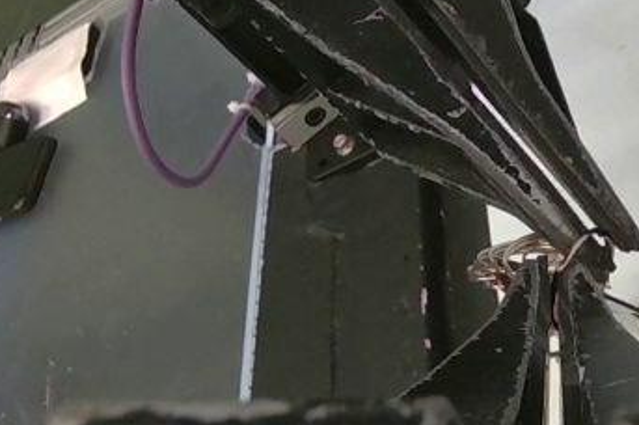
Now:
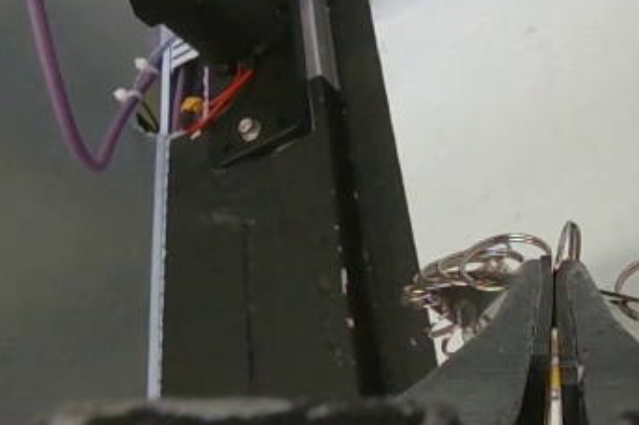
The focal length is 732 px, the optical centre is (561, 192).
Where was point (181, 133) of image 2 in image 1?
[283, 145]
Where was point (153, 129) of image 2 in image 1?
[260, 141]
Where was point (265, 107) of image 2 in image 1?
[359, 123]
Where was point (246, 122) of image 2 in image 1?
[341, 137]
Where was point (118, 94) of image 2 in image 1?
[231, 106]
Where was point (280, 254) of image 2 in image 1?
[365, 270]
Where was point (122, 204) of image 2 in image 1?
[228, 212]
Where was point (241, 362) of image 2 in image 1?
[323, 376]
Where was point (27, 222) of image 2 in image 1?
[147, 226]
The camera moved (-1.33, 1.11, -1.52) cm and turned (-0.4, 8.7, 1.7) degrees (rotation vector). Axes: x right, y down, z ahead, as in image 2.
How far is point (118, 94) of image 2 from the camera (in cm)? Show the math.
Match in image 1: (231, 106)
Lens distortion: too large to triangulate
Estimated depth ≈ 51.6 cm
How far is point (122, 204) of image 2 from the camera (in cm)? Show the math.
Match in image 1: (228, 212)
Lens distortion: too large to triangulate
Estimated depth ≈ 47.8 cm
